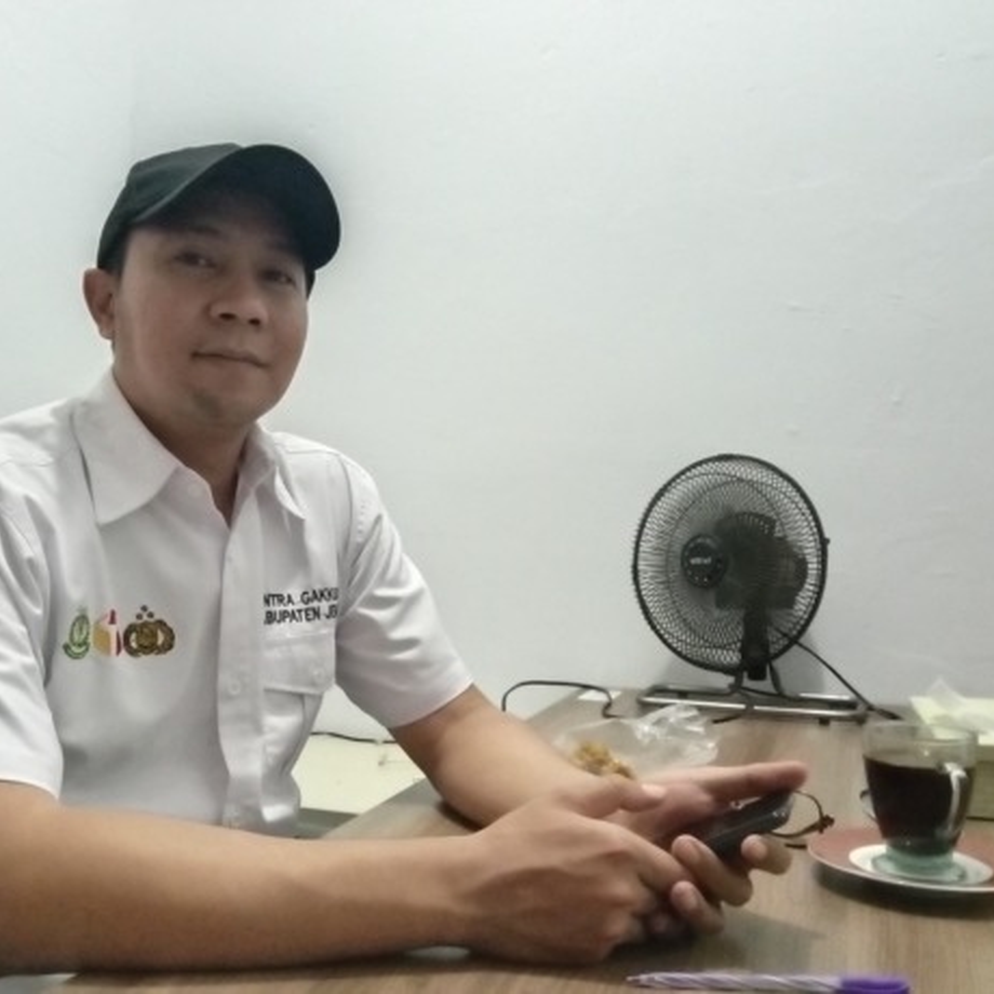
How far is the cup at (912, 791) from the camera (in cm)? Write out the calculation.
Opposite edges: (918, 723), (918, 878)
Actual span ≈ 10.5 cm
Apparent span = 878 - 723 = 155 px
Focal length ≈ 990 px
Distance from the camera = focal length · actual span / apparent span = 990 · 10.5 / 155 = 67.1 cm
